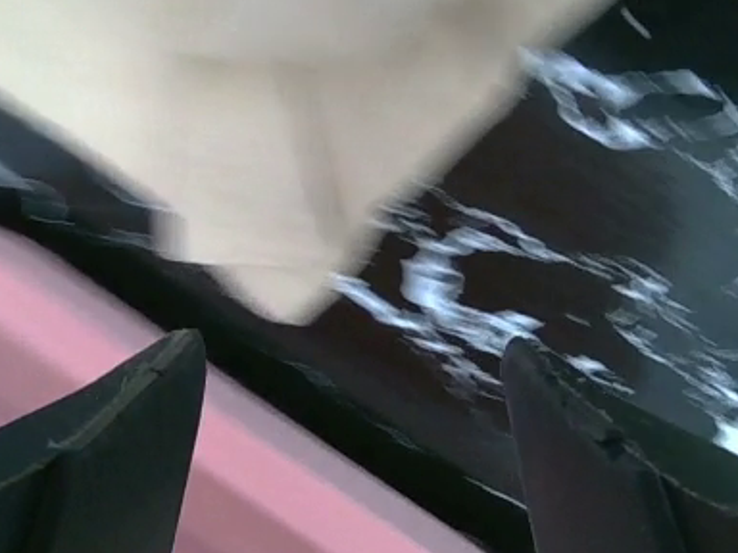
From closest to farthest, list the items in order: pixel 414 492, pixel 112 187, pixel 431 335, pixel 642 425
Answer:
pixel 642 425 < pixel 431 335 < pixel 112 187 < pixel 414 492

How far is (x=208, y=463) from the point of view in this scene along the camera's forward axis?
34.7cm

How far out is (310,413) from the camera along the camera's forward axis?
13.32 inches

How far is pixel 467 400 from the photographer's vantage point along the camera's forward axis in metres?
0.286

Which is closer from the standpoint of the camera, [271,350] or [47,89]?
[47,89]

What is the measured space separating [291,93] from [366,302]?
8.4 cm

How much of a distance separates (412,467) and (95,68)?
20.7 cm

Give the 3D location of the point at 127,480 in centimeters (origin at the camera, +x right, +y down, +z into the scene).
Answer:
(-3.3, 2.8, 10.1)

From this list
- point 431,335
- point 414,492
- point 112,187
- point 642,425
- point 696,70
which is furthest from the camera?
point 414,492

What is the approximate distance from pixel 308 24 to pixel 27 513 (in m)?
0.174

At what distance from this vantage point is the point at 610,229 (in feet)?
0.702

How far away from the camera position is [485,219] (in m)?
0.231

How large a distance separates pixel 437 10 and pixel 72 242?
0.716 ft

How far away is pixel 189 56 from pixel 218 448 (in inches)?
6.85

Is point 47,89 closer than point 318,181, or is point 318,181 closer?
point 318,181

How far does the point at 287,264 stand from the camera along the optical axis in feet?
0.924

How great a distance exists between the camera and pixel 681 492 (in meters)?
0.073

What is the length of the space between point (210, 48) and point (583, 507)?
18.8 cm

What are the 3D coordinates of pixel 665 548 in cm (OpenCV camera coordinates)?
(2.9, 2.7, 7.5)

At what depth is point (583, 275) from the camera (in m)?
0.228

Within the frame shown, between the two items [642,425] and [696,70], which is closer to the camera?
[642,425]

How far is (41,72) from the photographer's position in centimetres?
27.8

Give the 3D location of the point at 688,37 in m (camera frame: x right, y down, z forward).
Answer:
(0.075, -0.056, 0.173)
